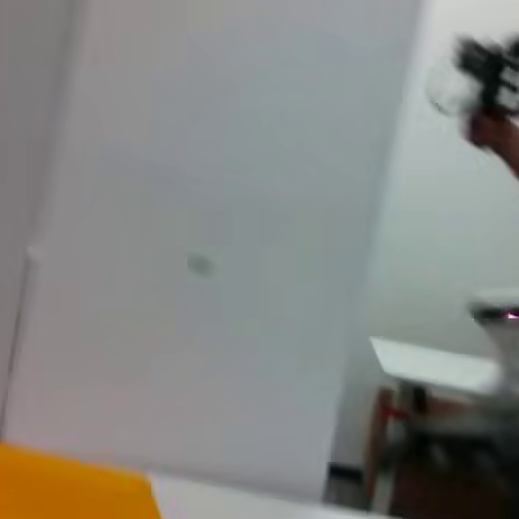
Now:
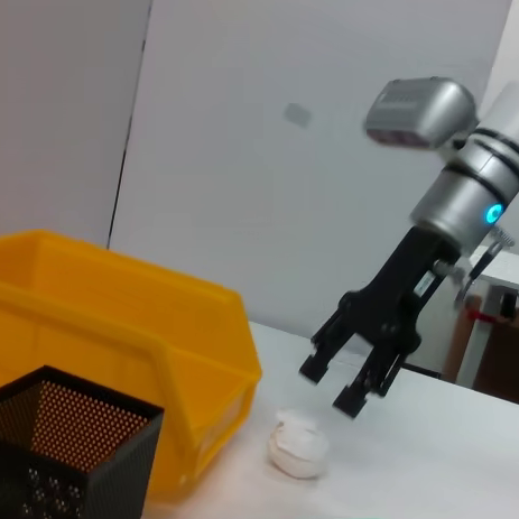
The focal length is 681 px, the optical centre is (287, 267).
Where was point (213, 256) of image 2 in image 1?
[122, 411]
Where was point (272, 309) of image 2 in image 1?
[188, 461]
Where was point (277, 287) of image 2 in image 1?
[191, 437]
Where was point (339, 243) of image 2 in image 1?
[251, 386]
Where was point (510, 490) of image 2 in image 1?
out of view
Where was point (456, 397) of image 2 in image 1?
out of view
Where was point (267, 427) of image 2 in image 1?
out of view
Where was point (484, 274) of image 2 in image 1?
[394, 373]
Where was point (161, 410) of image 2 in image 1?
out of view
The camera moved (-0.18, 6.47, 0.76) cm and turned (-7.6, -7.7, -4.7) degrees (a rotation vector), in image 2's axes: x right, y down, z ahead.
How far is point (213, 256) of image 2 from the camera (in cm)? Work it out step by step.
Match in image 1: (122, 411)
Lens distortion: small
Without the rotation = (122, 411) rotated by (7.6, 7.7, 4.7) degrees = (211, 307)
Disparity in y = 307 - 256 = 51 px
Pixels from centre = 307 - 267 = 40 px
Depth = (focal length * move down - pixels from centre * move ahead) / disparity = (681 * 6.47 - 40 * 0.76) / 51 = (4406.07 - 30.4) / 51 = 4375.67 / 51 = 85.8 cm
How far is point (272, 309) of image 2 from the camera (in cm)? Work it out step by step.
Match in image 1: (188, 461)
Lens distortion: small
Without the rotation = (188, 461) rotated by (7.6, 7.7, 4.7) degrees = (270, 360)
Disparity in y = 360 - 309 = 51 px
Pixels from centre = 360 - 267 = 93 px
Depth = (focal length * move down - pixels from centre * move ahead) / disparity = (681 * 6.47 - 93 * 0.76) / 51 = (4406.07 - 70.68) / 51 = 4335.39 / 51 = 85.0 cm
